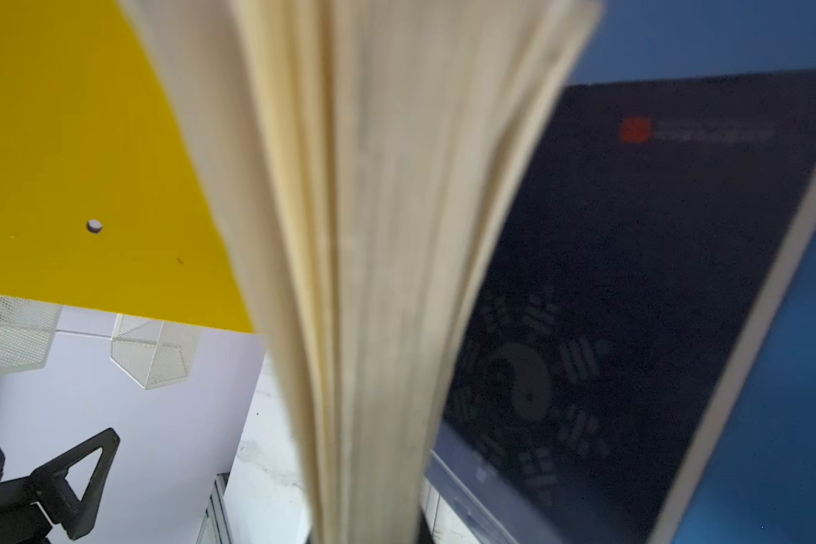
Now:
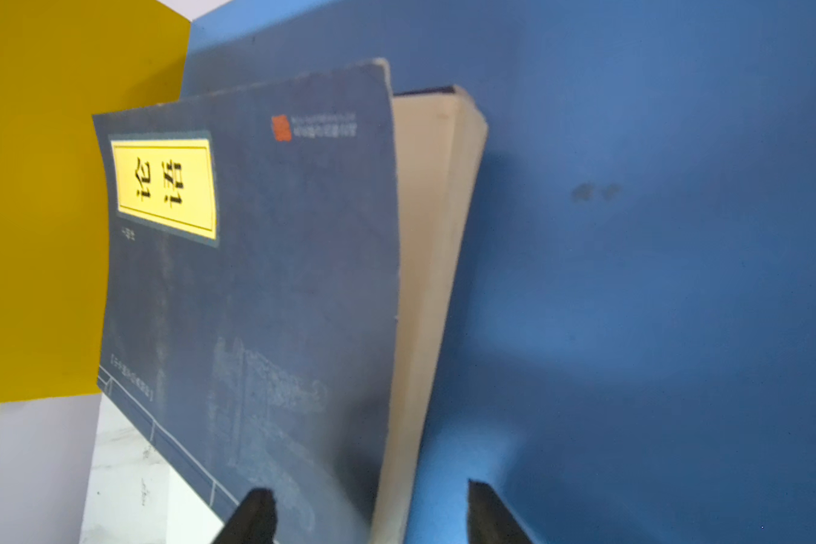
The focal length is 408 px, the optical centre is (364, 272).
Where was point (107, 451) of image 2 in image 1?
[269, 381]
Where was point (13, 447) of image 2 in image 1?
[205, 357]
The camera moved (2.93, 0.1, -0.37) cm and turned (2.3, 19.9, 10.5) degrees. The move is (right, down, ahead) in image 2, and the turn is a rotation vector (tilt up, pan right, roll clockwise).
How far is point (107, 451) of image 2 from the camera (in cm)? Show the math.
In image 1: (269, 381)
Lens distortion: small, but non-square pixels can throw off triangulation
Estimated depth ≈ 58.1 cm
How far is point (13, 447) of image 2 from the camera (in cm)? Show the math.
In image 1: (205, 357)
Lens distortion: small, but non-square pixels can throw off triangulation
Estimated depth ≈ 57.8 cm
